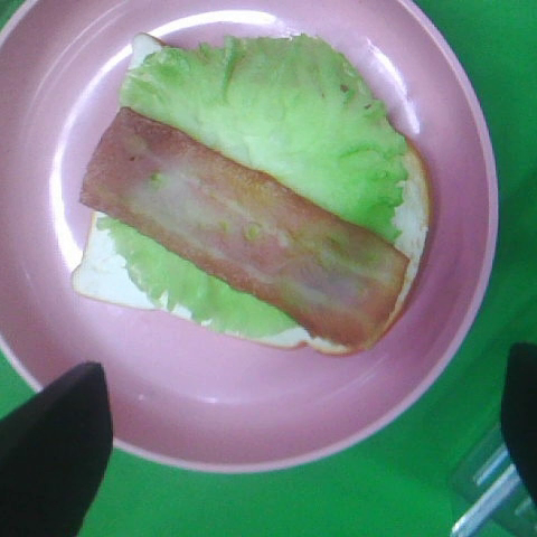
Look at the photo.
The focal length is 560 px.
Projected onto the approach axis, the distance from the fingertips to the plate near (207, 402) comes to 10.5 cm.
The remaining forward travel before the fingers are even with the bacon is 10.6 cm.
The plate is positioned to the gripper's left.
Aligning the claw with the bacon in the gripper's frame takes 2.8 cm to the left and 0.8 cm up.
